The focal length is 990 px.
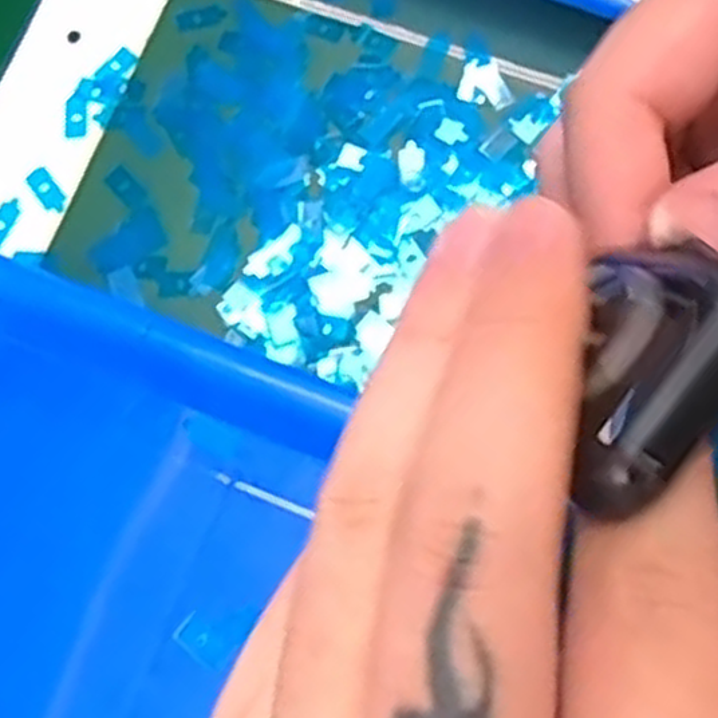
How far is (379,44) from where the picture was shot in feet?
1.05

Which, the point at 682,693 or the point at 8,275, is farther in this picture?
the point at 8,275

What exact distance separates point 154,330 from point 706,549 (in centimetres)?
19.7

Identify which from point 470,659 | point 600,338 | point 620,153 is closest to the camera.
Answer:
point 470,659

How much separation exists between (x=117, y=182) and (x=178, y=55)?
0.05m

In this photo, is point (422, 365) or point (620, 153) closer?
point (422, 365)

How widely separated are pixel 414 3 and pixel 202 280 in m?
0.12

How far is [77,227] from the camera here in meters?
0.32

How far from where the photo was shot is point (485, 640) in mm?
106

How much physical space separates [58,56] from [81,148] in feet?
0.11

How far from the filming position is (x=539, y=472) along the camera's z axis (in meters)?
0.11

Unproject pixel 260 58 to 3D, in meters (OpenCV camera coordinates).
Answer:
(-0.033, -0.100, 0.323)

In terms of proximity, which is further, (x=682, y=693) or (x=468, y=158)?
(x=468, y=158)

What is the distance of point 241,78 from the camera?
12.68 inches

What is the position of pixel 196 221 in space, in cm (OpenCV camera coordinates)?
(-5.2, -4.4, 31.8)

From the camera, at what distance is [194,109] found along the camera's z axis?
322 mm

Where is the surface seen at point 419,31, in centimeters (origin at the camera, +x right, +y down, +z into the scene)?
(2.0, -10.9, 31.9)

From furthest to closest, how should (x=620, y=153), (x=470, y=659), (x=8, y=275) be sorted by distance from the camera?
(x=8, y=275)
(x=620, y=153)
(x=470, y=659)

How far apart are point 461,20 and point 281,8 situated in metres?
0.06

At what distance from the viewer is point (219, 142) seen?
32.0cm

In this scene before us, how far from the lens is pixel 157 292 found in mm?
313

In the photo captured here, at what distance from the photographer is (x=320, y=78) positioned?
320 millimetres

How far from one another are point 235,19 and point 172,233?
0.251 feet
